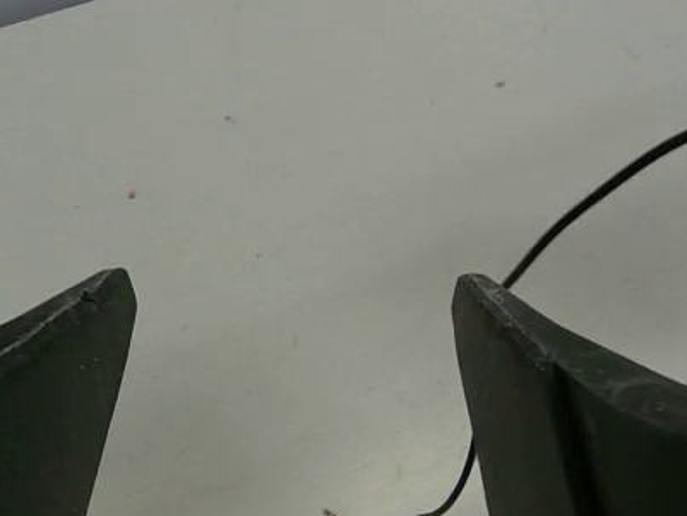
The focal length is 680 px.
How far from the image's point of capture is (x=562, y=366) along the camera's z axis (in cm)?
9.3

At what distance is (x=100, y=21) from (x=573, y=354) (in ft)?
1.785

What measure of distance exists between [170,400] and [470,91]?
0.308 m

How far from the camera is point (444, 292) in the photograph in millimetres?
432

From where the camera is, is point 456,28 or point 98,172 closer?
point 98,172

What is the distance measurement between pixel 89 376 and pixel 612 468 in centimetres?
9.2

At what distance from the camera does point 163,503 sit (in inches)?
14.68

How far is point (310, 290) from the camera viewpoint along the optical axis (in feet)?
1.417

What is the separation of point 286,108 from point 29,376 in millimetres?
419

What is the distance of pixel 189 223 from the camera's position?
1.488 ft

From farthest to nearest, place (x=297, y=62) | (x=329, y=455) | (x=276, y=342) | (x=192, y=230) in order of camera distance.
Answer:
(x=297, y=62), (x=192, y=230), (x=276, y=342), (x=329, y=455)

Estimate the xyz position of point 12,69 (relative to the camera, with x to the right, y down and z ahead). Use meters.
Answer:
(-0.265, -0.151, 0.516)

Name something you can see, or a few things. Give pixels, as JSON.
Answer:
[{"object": "cord", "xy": [670, 146]}]

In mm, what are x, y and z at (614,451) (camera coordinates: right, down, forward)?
(28, 20, 72)

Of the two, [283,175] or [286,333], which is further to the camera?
[283,175]

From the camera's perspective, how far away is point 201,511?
0.371 meters

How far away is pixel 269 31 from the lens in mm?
536

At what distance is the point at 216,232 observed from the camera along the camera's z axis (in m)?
0.451
